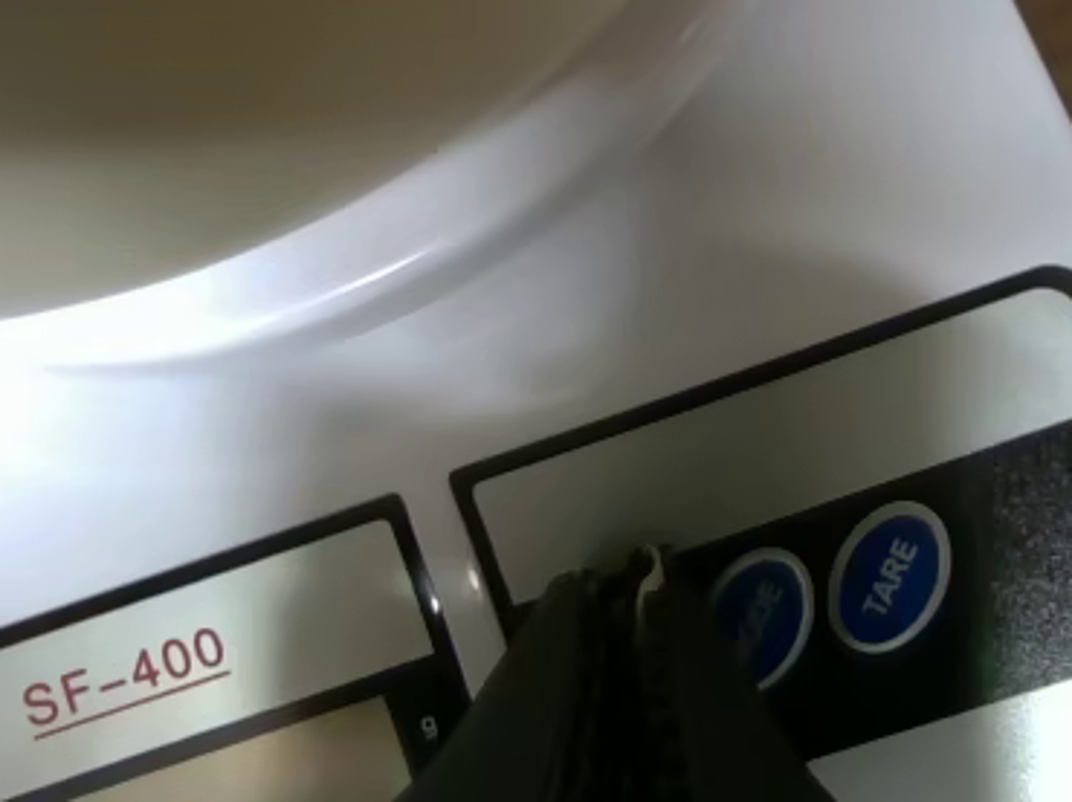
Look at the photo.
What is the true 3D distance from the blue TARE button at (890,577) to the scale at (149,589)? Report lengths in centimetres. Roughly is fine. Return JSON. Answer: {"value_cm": 8}
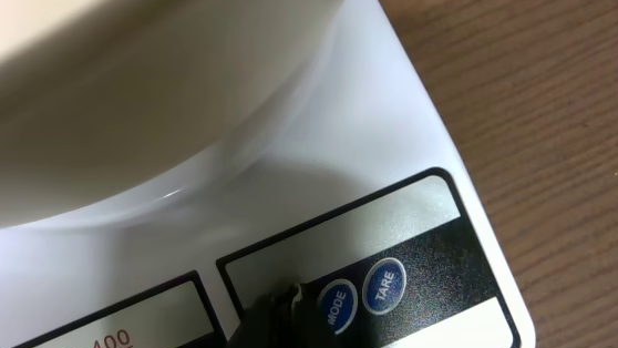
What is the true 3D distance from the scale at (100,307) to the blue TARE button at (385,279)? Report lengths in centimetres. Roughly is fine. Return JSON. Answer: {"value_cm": 8}
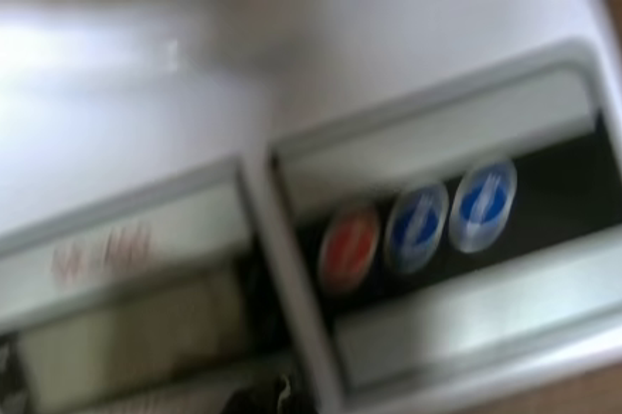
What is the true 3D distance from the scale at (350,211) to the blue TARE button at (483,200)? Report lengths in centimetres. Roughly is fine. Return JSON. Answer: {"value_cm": 3}
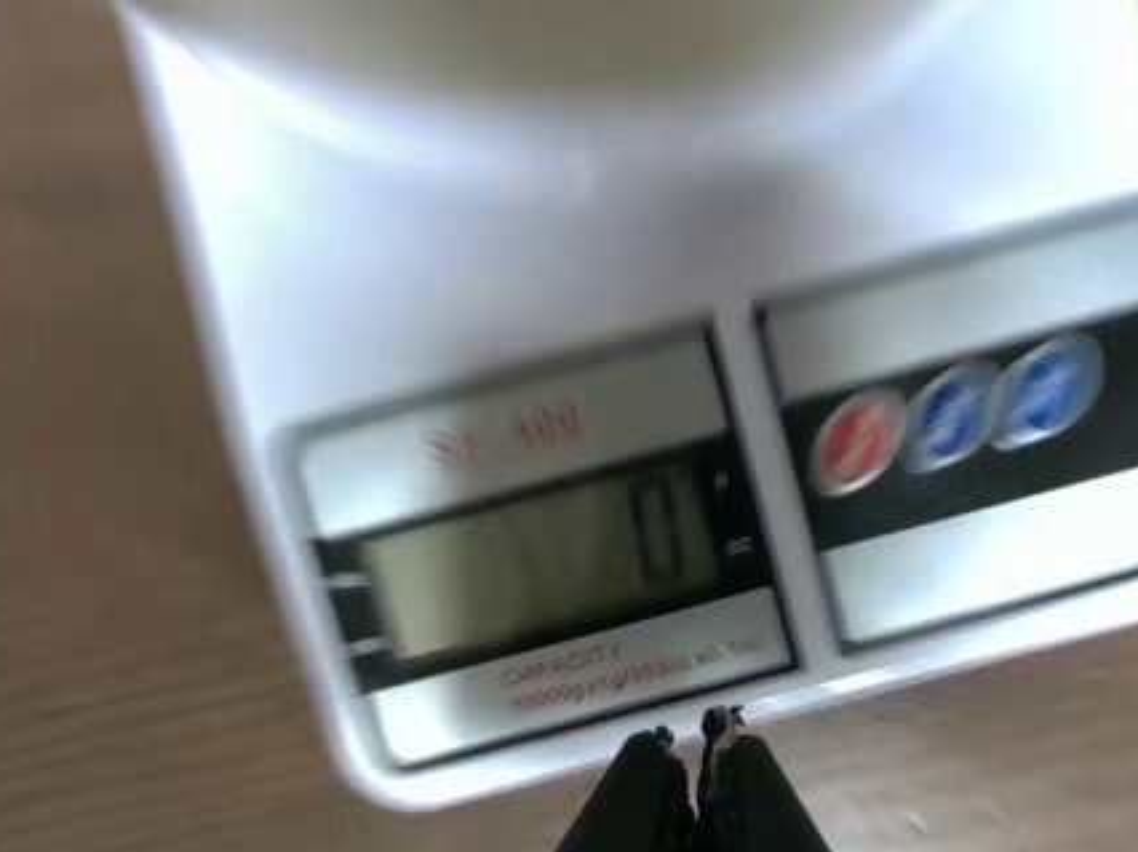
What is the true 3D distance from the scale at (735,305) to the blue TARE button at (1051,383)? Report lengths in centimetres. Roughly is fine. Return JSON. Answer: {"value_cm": 5}
